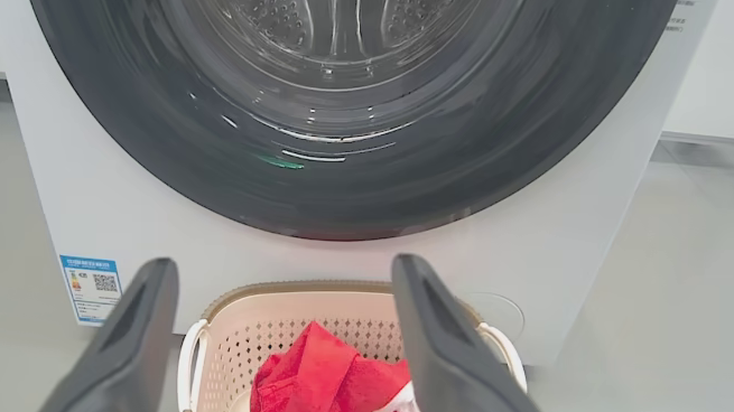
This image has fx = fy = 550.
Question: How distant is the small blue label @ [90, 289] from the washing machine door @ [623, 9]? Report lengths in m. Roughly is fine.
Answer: 0.59 m

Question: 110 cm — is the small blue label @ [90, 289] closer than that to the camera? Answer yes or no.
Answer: yes

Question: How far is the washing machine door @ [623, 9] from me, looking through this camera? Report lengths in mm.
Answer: 421 mm

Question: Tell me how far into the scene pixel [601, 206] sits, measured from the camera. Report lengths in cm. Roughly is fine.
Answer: 56 cm

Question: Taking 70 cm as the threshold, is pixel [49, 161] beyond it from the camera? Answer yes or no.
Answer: no

